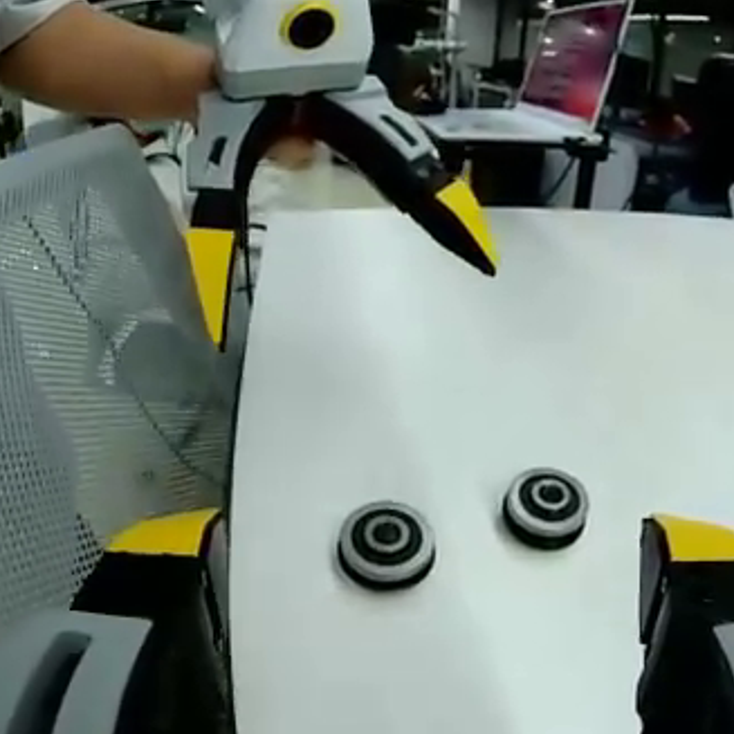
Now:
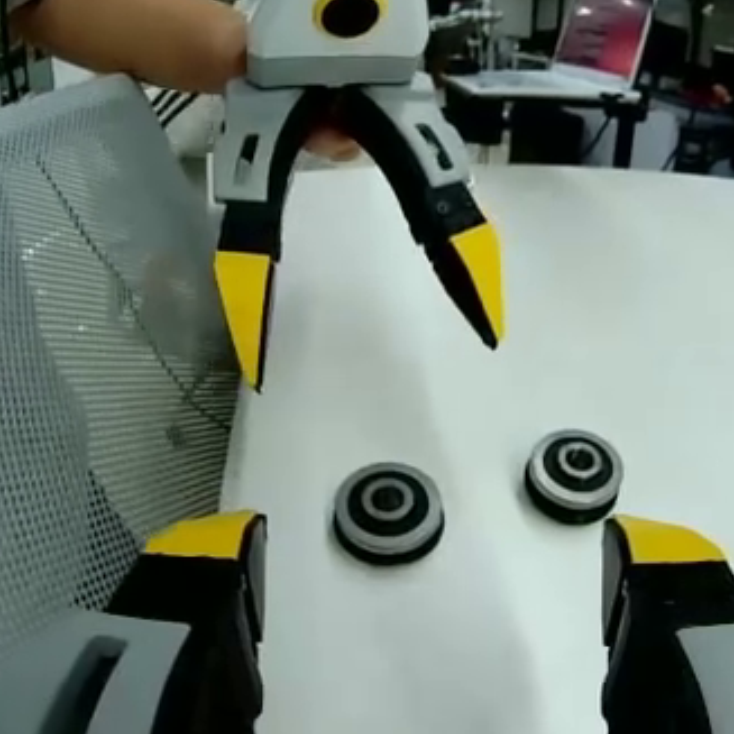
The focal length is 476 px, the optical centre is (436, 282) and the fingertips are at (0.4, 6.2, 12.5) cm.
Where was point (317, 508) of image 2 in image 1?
[319, 540]
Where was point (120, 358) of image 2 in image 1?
[109, 405]
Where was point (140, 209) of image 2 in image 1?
[125, 265]
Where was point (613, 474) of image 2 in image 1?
[581, 505]
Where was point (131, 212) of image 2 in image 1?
[117, 267]
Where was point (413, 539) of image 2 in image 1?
[409, 568]
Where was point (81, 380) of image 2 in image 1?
[74, 427]
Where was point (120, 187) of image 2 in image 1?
[107, 242]
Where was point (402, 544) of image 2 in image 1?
[400, 572]
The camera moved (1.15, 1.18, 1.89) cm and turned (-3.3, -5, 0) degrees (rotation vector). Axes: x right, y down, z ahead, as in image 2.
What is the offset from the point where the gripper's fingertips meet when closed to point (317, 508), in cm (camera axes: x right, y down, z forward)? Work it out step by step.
In image 1: (319, 540)
Lens distortion: too large to triangulate
Depth by eye: about 18.2 cm
Right of the camera: about -5.1 cm
Down from the camera: about 9.6 cm
From the fingertips = (right, down, depth) - fingertips = (-5.1, 9.6, 18.2) - (0.4, 6.2, 12.5) = (-5.5, 3.4, 5.7) cm
Between the fingers? no
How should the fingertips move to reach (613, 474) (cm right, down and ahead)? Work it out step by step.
In image 1: (581, 505)
Lens distortion: too large to triangulate
Depth by eye: about 18.0 cm
Right of the camera: about 7.5 cm
Down from the camera: about 8.2 cm
From the fingertips = (right, down, depth) - fingertips = (7.5, 8.2, 18.0) - (0.4, 6.2, 12.5) = (7.1, 2.0, 5.5) cm
Between the fingers? no
